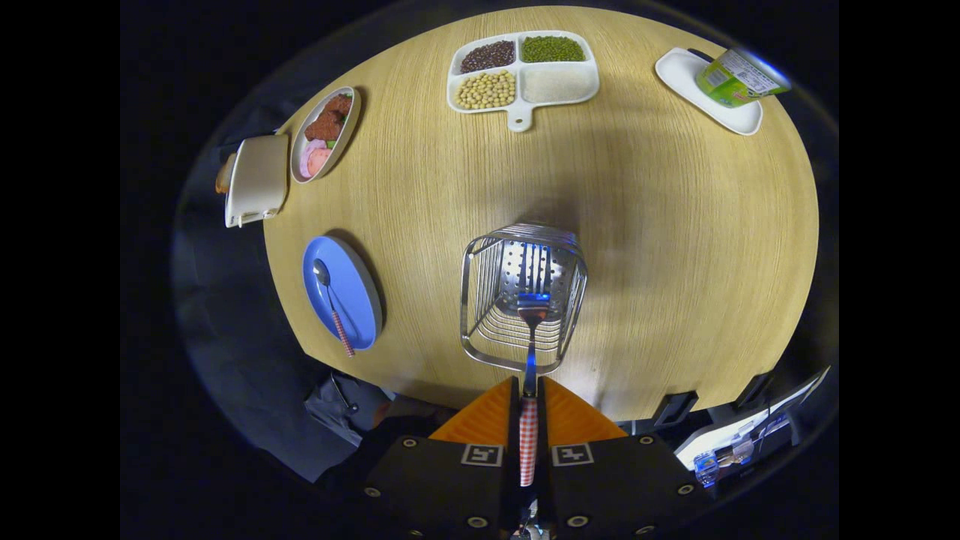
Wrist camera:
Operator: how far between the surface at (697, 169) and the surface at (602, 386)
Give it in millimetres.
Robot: 328
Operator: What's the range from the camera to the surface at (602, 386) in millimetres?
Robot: 268
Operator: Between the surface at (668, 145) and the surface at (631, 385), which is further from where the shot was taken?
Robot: surface at (631, 385)
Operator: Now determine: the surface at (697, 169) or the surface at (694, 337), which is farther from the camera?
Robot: surface at (694, 337)
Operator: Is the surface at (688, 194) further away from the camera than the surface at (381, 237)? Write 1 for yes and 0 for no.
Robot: 0
